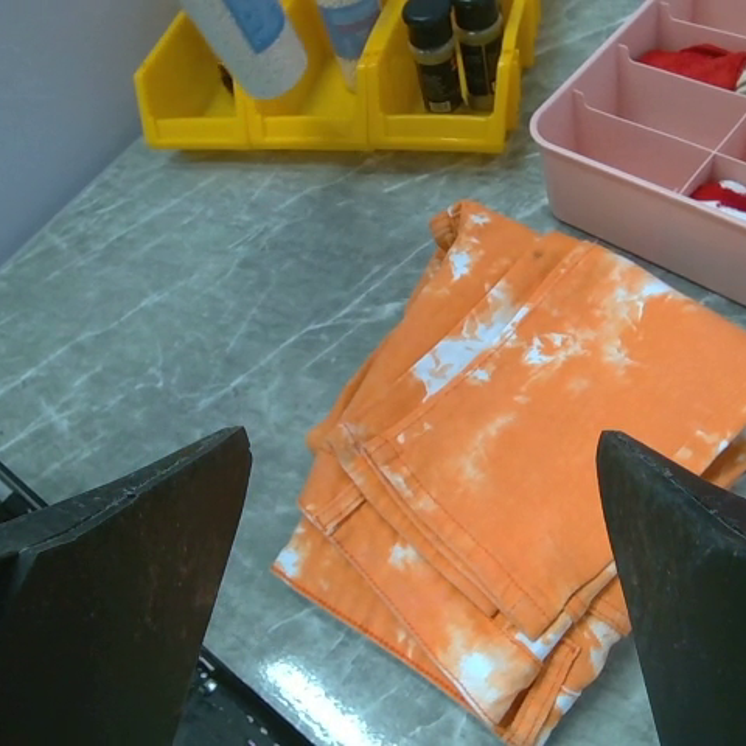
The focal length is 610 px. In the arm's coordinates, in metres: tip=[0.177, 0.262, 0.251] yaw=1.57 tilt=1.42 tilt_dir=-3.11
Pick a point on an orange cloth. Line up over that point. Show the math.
Orange cloth: pixel (554, 420)
Where the gripper would land: (518, 598)
Error right in the image ~ 0.027 m
Error up in the image ~ 0.105 m
Image right, in the arm's axes = (cos(yaw), sin(yaw)) = (cos(1.57), sin(1.57)) = (0.001, 1.000)
Image up, in the arm's axes = (-sin(yaw), cos(yaw)) = (-1.000, 0.001)
Move = error right * image right + error up * image up = 0.027 * (0.001, 1.000) + 0.105 * (-1.000, 0.001) = (-0.105, 0.027) m
New position = tip + move = (0.177, 0.262) + (-0.105, 0.027) = (0.072, 0.289) m
Length of the move = sqrt((-0.105)**2 + 0.027**2) = 0.108 m
Lined up before moving (within 0.02 m)? 0.108 >= 0.02, so no
